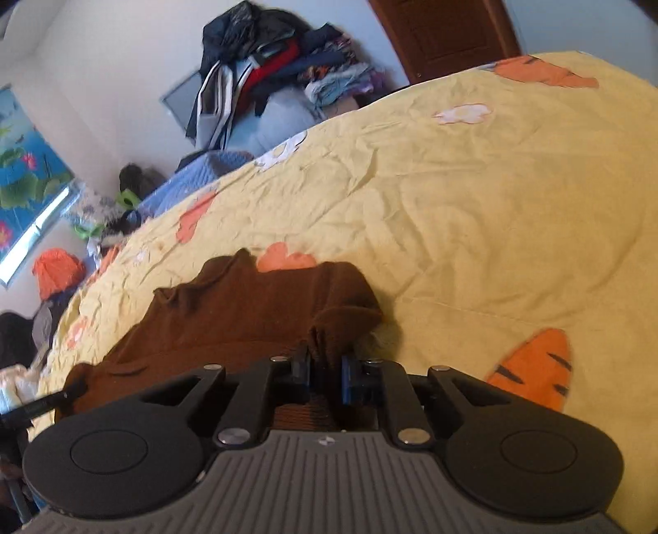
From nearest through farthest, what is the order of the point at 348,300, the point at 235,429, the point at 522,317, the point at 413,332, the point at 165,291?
1. the point at 235,429
2. the point at 522,317
3. the point at 413,332
4. the point at 348,300
5. the point at 165,291

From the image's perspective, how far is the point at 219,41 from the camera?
1359mm

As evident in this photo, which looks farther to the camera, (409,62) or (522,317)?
(409,62)

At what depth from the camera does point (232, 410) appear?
6.5 centimetres

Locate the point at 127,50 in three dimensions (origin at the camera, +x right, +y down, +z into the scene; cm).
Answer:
(-161.4, -183.8, 157.6)

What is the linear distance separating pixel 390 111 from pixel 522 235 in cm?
28.6

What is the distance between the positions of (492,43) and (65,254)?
302.4 centimetres

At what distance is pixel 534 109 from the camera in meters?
0.210

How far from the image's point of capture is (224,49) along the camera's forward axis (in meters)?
1.332

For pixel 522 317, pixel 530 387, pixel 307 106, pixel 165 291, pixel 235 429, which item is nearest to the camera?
pixel 235 429

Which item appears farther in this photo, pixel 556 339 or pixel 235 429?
pixel 556 339

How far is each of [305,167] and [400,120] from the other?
130 millimetres

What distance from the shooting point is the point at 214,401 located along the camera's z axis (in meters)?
0.074

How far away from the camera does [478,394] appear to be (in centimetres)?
7.3

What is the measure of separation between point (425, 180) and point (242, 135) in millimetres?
1710

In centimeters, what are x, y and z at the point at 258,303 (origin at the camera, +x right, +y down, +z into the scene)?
(-4.9, 2.0, 22.4)

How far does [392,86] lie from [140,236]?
6.344ft

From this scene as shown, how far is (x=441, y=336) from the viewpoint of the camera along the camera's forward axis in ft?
0.458

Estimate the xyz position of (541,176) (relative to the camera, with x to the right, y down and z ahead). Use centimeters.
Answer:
(14.7, -6.8, 16.3)

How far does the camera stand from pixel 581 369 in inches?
3.53

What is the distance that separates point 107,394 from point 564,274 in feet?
1.179

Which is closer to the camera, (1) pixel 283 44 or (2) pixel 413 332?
(2) pixel 413 332

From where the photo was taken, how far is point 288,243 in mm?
266
